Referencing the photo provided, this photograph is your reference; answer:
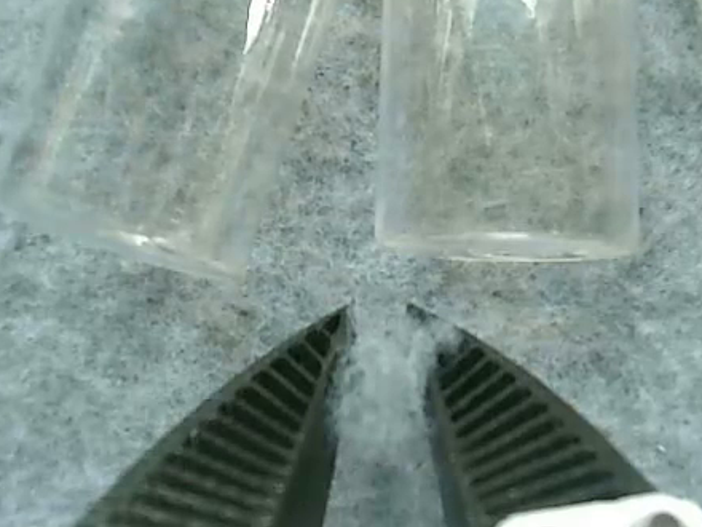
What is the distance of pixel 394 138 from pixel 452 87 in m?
0.01

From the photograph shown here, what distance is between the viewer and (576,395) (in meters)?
0.13

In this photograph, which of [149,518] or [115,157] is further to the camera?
[115,157]

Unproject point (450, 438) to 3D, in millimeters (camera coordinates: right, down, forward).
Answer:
(14, 24, 100)

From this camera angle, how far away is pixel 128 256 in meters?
0.14

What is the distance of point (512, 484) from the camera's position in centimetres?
8.9

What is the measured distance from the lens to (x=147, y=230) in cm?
14.0

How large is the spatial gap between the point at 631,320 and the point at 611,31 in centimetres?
5.4

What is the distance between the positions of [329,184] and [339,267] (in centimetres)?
1.6

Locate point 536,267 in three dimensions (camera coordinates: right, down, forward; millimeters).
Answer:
(34, 1, 132)

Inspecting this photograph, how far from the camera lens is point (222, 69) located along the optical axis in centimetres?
13.9

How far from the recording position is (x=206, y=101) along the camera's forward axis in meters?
0.14

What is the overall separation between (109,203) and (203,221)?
0.061ft

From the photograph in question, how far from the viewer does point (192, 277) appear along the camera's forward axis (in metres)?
0.14

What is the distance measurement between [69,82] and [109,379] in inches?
2.26

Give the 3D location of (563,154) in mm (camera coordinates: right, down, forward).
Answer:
(40, -20, 131)

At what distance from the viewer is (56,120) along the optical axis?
0.468ft

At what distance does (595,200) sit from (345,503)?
72mm

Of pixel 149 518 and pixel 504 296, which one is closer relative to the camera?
pixel 149 518

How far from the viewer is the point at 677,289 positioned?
0.423ft

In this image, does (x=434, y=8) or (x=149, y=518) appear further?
(x=434, y=8)
